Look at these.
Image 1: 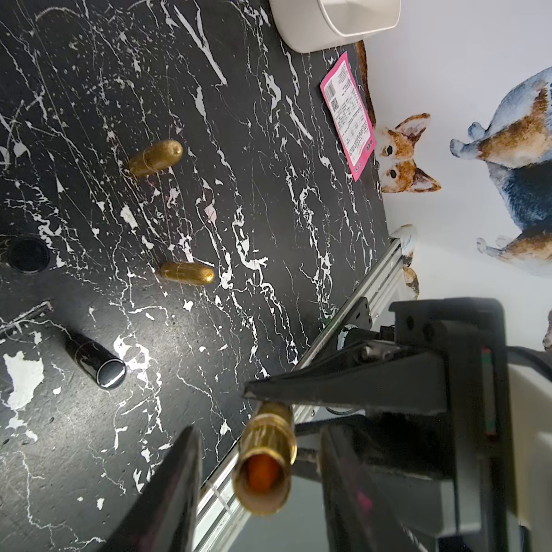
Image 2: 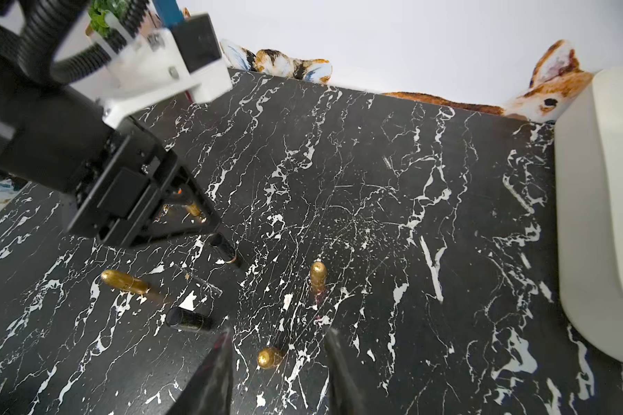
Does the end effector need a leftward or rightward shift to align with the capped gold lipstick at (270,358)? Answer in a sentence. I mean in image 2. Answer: The answer is left.
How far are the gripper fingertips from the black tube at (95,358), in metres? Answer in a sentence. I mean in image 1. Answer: I'd put it at 0.163 metres.
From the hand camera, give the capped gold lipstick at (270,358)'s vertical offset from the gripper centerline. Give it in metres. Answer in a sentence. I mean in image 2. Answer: You need 0.128 metres down.
